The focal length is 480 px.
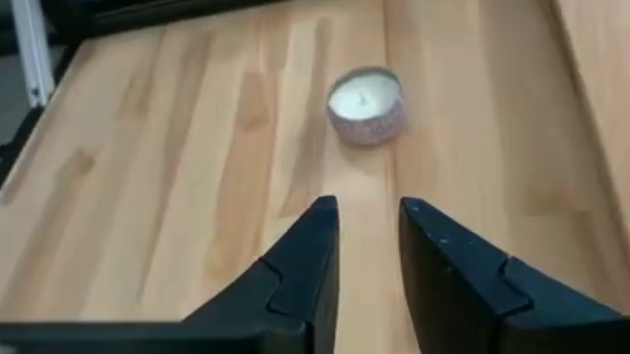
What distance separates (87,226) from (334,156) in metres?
0.212

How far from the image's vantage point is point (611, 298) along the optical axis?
267 mm

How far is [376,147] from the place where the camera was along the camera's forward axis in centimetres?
37.2

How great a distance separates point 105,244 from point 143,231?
0.033 meters

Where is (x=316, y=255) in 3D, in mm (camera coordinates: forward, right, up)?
(77, 0, -12)

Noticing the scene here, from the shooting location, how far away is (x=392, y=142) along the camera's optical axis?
371mm

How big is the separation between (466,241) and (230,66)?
0.434 meters

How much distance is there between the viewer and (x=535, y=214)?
30.7 cm

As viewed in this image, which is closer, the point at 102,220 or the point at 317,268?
the point at 317,268

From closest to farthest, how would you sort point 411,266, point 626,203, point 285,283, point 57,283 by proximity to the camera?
point 285,283 < point 411,266 < point 626,203 < point 57,283

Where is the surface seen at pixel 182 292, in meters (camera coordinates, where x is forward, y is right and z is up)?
(0.345, -0.092, -0.080)

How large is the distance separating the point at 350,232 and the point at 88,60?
40.2 centimetres

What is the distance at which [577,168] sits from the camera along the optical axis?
0.317 metres

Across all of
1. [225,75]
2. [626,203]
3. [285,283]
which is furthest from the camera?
[225,75]

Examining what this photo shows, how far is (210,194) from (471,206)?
0.200 meters

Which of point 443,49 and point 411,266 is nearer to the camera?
point 411,266

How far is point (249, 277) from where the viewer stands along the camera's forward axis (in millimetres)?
70

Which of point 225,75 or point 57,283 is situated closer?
point 57,283

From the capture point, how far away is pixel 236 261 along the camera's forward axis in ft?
1.142

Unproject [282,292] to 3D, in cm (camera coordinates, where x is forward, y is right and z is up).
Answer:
(6.6, -0.4, -1.5)

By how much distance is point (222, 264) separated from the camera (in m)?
0.349

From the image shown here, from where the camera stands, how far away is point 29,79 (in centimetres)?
53.1

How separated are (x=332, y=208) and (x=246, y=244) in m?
0.266
